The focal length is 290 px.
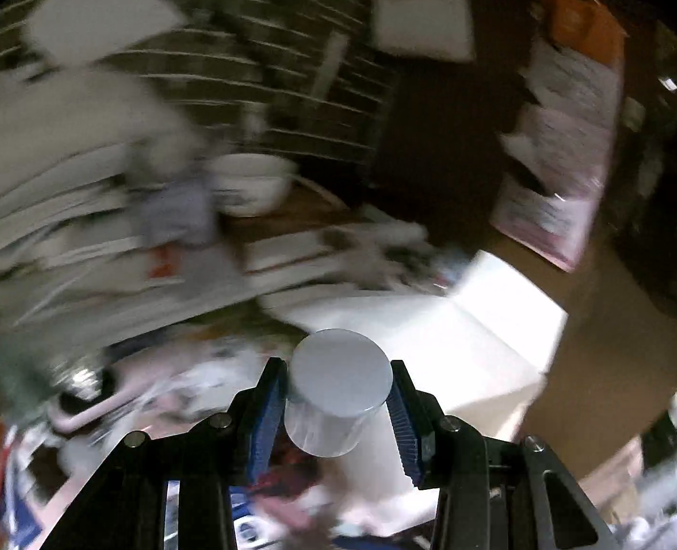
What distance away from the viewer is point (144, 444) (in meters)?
0.06

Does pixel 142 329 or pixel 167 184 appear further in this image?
pixel 167 184

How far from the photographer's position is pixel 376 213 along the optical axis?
76.2cm

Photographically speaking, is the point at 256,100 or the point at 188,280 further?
the point at 256,100

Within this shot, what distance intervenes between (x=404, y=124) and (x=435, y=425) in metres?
0.75

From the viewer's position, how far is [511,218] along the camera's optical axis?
0.49m

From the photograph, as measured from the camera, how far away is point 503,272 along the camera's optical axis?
0.30 meters

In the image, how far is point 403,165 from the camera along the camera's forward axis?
70.2 centimetres

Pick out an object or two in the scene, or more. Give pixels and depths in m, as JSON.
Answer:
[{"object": "white jar", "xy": [335, 393], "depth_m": 0.106}, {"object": "white box", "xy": [488, 329], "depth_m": 0.292}]

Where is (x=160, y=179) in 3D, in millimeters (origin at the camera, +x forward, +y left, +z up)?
(329, 238, 132)

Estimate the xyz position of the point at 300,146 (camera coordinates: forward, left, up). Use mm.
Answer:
(664, 91, 314)

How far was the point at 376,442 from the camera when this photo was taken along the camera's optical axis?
191 millimetres

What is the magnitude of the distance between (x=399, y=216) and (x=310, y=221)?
1.352 ft

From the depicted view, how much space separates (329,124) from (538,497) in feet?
2.54

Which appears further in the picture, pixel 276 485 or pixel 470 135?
pixel 470 135

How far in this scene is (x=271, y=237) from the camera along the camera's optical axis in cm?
33.9

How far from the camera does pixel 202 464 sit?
0.06m

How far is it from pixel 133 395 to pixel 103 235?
0.578ft
